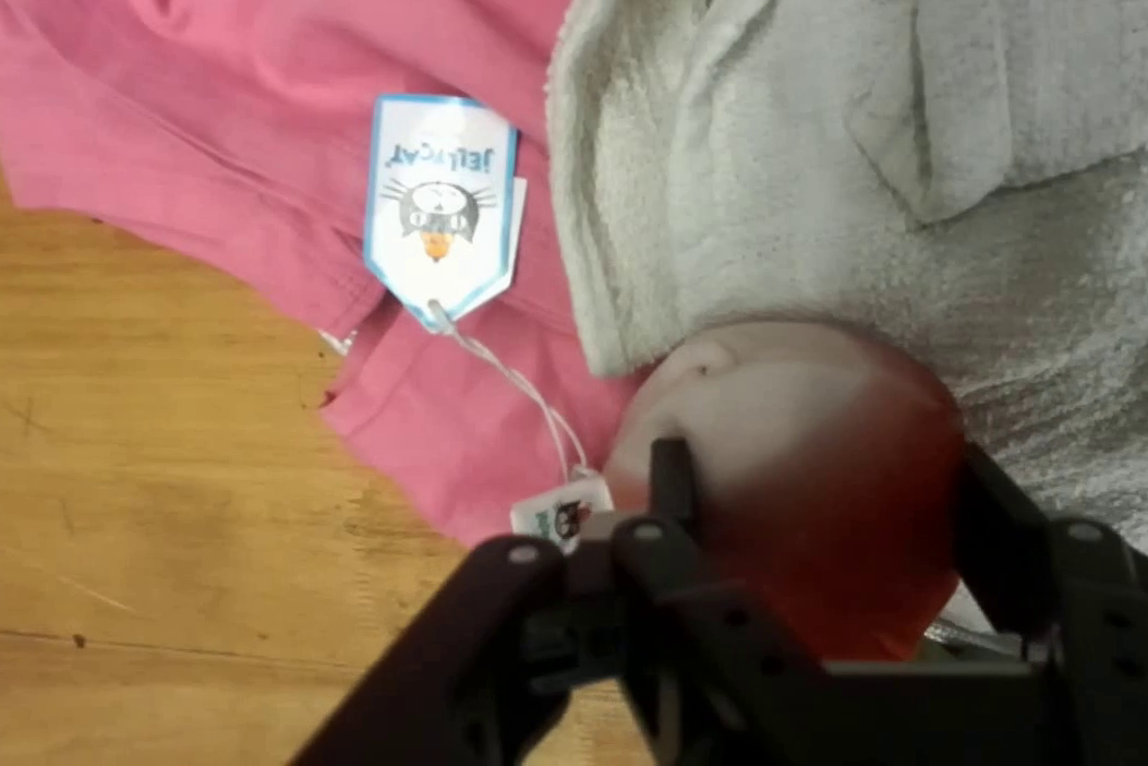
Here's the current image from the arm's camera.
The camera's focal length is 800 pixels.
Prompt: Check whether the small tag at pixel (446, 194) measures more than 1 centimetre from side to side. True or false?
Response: True.

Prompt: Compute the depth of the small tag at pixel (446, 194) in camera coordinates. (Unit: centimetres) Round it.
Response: 18

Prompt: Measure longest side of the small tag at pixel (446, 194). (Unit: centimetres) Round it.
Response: 5

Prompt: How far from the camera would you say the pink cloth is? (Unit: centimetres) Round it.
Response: 20

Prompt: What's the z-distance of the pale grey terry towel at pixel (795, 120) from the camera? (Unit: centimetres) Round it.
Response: 16

